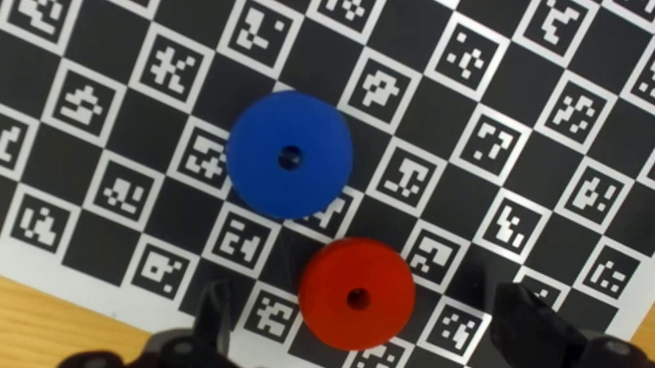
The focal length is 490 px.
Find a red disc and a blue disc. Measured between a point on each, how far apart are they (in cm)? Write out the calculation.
Red disc: at (351, 275), depth ≈ 15.3 cm
Blue disc: at (289, 130), depth ≈ 14.3 cm
Offset in the image plane ≈ 4.7 cm
Depth offset = 15.3 - 14.3 = 1.0 cm
Straight-line distance = √(offset in the image plane² + depth offset²) = √(4.7² + 1.0²) = 4.8 cm
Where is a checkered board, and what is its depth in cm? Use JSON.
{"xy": [126, 128], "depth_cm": 15.1}
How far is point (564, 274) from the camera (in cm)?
16.8
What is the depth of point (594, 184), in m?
0.161
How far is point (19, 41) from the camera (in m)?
0.144
